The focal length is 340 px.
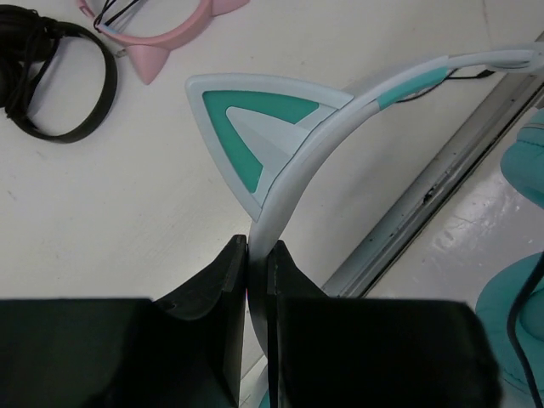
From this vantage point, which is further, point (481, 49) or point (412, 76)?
point (481, 49)

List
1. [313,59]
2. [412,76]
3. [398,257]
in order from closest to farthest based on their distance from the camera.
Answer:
1. [412,76]
2. [398,257]
3. [313,59]

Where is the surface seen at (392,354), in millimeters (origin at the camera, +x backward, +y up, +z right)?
(-31, -14, 11)

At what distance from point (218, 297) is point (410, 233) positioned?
0.36 meters

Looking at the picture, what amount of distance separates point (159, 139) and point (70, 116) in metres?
0.12

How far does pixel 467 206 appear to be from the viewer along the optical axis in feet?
1.25

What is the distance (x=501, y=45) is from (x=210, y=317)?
489 millimetres

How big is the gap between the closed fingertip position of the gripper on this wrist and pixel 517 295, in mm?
135

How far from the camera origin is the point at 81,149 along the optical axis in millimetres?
424

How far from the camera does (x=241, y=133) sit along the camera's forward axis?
0.11m

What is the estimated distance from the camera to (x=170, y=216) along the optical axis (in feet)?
1.34

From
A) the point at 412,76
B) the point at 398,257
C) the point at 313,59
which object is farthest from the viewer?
the point at 313,59

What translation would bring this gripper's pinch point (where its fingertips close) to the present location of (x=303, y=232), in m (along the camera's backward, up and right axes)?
(-0.247, -0.013, 0.043)

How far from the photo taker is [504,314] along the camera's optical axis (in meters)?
0.17

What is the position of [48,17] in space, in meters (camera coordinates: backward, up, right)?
(-0.404, 0.232, -0.274)

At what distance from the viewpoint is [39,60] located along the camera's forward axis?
428 millimetres

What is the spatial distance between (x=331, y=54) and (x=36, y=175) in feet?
1.33

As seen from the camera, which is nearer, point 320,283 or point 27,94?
point 320,283

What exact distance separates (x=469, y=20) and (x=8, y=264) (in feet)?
2.13

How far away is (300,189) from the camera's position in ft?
0.39

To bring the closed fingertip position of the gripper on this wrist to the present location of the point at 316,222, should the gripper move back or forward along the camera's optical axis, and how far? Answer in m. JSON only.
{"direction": "forward", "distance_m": 0.247}

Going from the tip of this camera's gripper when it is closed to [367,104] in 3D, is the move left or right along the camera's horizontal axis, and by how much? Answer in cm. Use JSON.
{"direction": "right", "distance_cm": 3.7}

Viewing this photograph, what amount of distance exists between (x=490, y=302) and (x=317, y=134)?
141 millimetres

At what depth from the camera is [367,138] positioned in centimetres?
40.0

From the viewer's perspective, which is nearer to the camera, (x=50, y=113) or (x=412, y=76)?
(x=412, y=76)

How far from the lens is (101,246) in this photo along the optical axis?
41.3cm

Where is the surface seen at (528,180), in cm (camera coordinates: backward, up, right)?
(-13.3, 1.1, 10.3)
